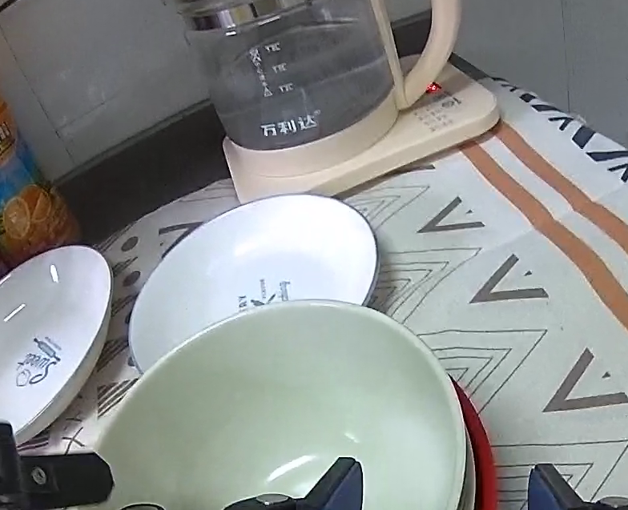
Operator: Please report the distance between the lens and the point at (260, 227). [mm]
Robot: approx. 436 mm
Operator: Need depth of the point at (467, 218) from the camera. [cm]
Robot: approx. 40.4 cm
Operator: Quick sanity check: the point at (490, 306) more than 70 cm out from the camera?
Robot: nope
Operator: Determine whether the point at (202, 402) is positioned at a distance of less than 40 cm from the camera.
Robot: yep
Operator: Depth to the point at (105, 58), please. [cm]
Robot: approx. 53.9 cm
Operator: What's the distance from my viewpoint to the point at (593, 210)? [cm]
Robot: approx. 36.6 cm
